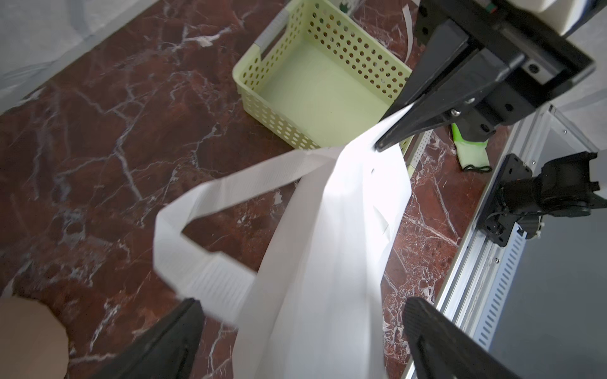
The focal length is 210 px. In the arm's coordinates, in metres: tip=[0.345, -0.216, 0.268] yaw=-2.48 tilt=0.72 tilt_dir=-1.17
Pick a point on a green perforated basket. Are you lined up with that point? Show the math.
Green perforated basket: at (321, 84)
Where the gripper would land if it went straight down: (267, 259)
Offset right in the picture ≈ 0.093 m
Offset up in the picture ≈ 0.304 m
Picture right, in the arm's axes = (cos(yaw), sin(yaw)) = (cos(-2.48), sin(-2.48)) = (-0.789, -0.614)
Picture up, in the arm's axes = (-sin(yaw), cos(yaw)) = (0.614, -0.789)
Move = offset right × picture right + offset up × picture up = 0.093 × (-0.789, -0.614) + 0.304 × (0.614, -0.789) = (0.113, -0.297) m
Target = tip + move = (0.345, -0.216) + (0.113, -0.297) = (0.458, -0.513) m
Length of the move = √(0.113² + (-0.297)²) = 0.318 m
Lined up (within 0.02 m)? 0.318 ≥ 0.02, so no
